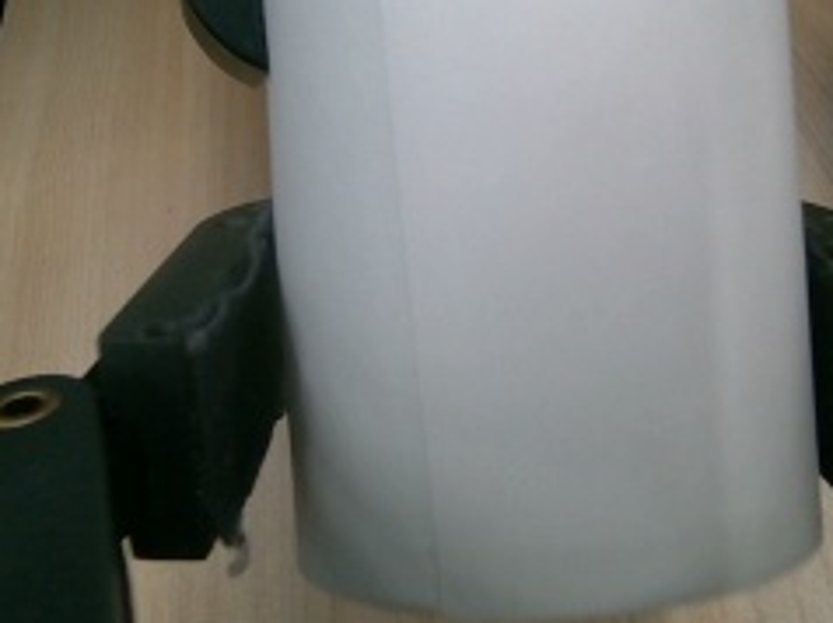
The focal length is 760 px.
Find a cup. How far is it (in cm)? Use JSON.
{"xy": [533, 194], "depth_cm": 6.8}
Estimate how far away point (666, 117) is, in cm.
7.0
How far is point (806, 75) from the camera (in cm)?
22.0
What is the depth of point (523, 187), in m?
0.068
